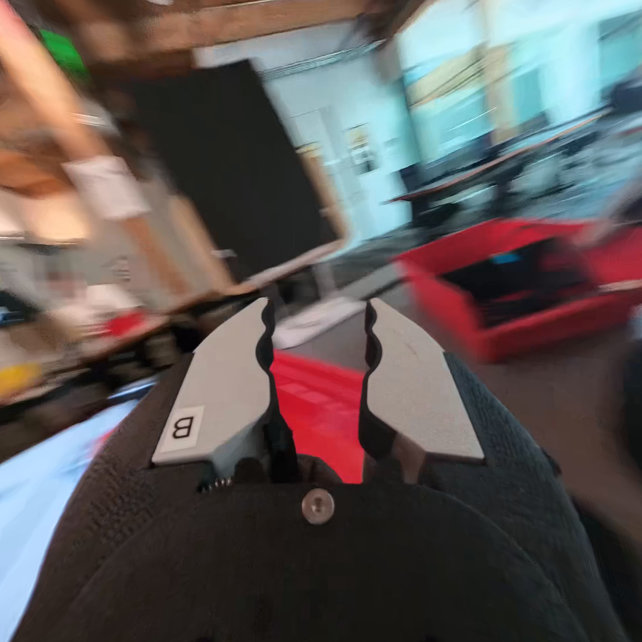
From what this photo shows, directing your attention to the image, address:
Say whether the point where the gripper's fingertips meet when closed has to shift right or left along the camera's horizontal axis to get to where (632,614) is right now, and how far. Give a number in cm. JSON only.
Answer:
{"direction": "right", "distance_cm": 15.5}

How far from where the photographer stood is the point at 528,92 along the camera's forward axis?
4.685m

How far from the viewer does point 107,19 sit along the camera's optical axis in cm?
285.6

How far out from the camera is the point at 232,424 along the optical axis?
72mm

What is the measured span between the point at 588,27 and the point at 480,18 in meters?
2.655

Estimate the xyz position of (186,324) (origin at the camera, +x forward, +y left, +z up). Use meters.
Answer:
(2.078, 1.036, -0.027)

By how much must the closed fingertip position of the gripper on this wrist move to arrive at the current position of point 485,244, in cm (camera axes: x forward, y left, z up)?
(38.6, -33.2, 14.9)

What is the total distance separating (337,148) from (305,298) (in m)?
3.150

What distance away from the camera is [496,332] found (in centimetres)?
31.3

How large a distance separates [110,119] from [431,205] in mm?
4117

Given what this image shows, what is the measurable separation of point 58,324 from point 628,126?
3082 millimetres

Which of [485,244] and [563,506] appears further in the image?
[485,244]

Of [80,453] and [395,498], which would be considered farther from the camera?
[80,453]

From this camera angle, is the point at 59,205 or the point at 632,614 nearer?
the point at 632,614

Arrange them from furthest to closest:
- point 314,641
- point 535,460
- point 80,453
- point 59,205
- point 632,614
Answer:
point 59,205
point 80,453
point 632,614
point 535,460
point 314,641

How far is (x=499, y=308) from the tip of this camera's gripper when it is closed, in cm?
36.6

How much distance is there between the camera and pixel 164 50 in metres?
3.198

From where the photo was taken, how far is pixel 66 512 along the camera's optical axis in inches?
2.19

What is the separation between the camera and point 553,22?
14.580 feet

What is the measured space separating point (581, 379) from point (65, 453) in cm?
85.7

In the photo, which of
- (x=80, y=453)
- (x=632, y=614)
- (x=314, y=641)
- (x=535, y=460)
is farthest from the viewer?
(x=80, y=453)

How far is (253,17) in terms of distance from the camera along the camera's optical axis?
135.33 inches

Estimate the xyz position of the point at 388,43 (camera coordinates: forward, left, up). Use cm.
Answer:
(456.3, -114.7, 469.3)

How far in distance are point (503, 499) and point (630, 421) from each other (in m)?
0.256

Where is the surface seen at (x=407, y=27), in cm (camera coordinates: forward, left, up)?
(430.5, -138.7, 468.4)

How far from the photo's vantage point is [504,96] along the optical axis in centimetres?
368.8

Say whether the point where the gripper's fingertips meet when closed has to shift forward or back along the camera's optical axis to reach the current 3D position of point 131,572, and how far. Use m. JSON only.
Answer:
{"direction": "back", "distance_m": 0.114}
